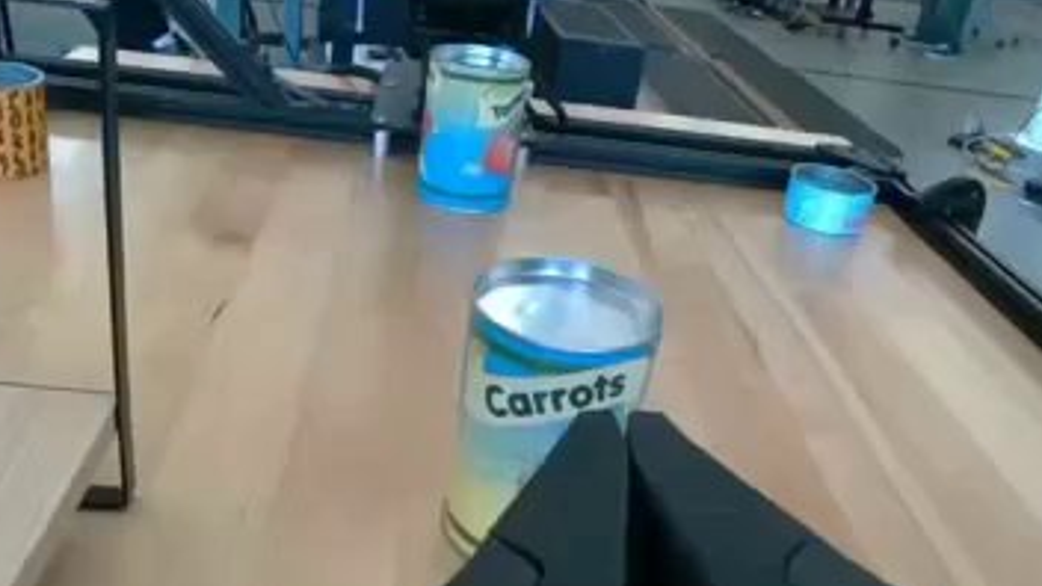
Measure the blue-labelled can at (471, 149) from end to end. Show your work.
Actual size ~ 10.8 cm
Edge pixels: (465, 211), (483, 47)
Apparent size = sqrt((483 - 465)**2 + (211 - 47)**2) = 165 px
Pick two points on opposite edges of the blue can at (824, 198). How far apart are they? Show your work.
Actual size ~ 6.0 cm
Edge pixels: (787, 189), (868, 209)
Apparent size = sqrt((868 - 787)**2 + (209 - 189)**2) = 83 px
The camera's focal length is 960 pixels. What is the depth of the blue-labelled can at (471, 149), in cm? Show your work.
Depth = focal length * actual size / apparent size = 960 * 10.8 / 165 = 62.8 cm
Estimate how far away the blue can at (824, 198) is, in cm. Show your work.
Depth = focal length * actual size / apparent size = 960 * 6.0 / 83 = 69.4 cm
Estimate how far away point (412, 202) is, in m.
0.653
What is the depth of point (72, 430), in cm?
31.1
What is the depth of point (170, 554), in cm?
33.2
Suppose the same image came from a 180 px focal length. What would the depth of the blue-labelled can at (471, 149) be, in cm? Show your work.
Depth = focal length * actual size / apparent size = 180 * 10.8 / 165 = 11.8 cm
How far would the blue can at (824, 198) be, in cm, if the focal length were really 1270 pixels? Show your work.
Depth = focal length * actual size / apparent size = 1270 * 6.0 / 83 = 91.8 cm
